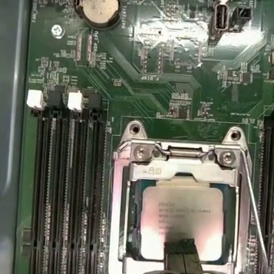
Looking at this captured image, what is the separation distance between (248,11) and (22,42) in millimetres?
124

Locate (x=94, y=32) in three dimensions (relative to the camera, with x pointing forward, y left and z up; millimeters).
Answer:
(172, 23, 58)

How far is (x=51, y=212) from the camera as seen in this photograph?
0.563 feet

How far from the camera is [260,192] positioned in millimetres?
162

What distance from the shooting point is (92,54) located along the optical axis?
0.17 m

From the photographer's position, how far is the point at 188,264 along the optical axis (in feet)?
0.42

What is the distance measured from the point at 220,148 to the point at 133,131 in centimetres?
4.9

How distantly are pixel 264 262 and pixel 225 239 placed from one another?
0.03 meters

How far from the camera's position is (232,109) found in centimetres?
16.6

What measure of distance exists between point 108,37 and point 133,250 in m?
0.12

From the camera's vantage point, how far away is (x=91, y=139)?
0.17m

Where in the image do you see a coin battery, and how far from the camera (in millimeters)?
(97,5), 165 millimeters

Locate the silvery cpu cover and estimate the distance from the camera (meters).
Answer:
(176, 163), 0.162 meters

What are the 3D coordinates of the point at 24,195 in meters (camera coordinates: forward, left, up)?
(0.173, 0.061, -0.032)

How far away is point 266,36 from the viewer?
16.4 cm

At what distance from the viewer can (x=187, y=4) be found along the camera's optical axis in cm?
16.7
